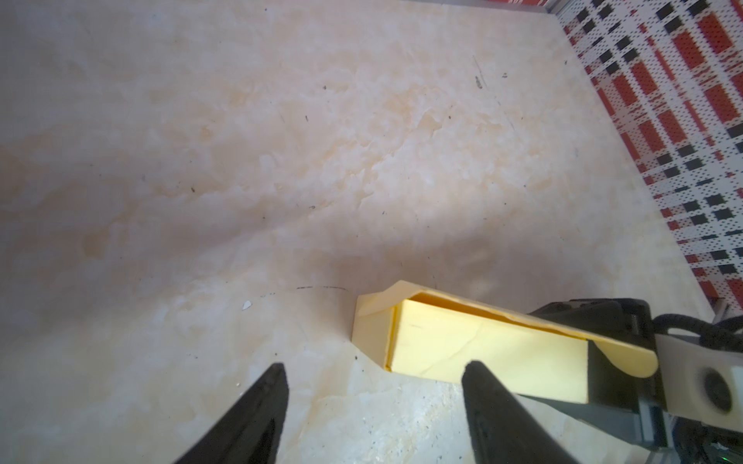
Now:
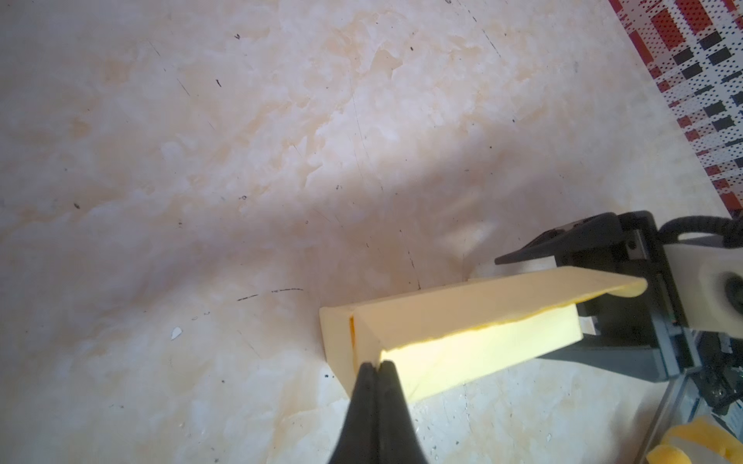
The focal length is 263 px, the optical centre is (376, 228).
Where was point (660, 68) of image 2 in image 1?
[645, 165]
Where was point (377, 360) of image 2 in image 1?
moved
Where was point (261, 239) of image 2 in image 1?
[321, 243]
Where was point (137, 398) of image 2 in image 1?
[209, 353]
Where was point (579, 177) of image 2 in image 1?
[576, 242]
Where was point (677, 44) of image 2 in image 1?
[659, 148]
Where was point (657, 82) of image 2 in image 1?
[643, 176]
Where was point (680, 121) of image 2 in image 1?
[663, 211]
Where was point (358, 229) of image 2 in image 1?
[396, 250]
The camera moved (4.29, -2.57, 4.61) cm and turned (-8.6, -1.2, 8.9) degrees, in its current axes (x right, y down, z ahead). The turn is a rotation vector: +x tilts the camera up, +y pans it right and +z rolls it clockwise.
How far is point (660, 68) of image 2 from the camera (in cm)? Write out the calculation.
Match in image 1: (645, 165)
Lens distortion: small, but non-square pixels can throw off triangulation
Estimated depth ≈ 51.3 cm
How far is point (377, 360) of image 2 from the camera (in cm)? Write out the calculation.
Match in image 1: it moved, so can't triangulate
Estimated depth ≈ 9.3 cm
